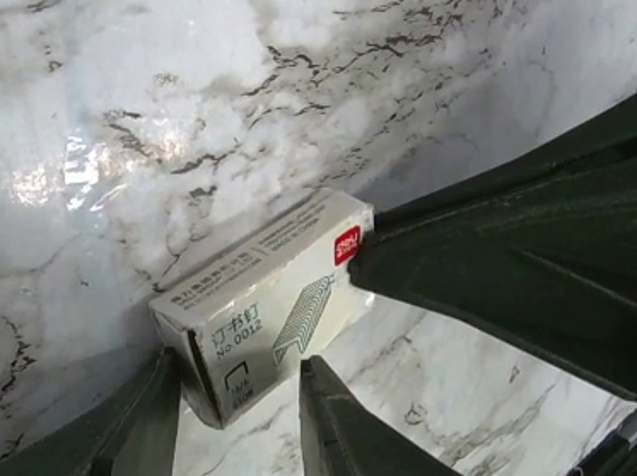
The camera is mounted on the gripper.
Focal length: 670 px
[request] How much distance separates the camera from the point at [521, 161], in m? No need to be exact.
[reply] approx. 0.16 m
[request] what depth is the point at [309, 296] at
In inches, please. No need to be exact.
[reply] approx. 6 in
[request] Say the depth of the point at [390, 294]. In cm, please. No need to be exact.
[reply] approx. 17 cm
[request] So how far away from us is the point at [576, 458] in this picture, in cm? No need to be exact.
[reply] approx. 38 cm
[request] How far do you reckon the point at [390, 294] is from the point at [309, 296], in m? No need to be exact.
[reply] approx. 0.02 m
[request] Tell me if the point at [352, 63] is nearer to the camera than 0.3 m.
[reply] yes
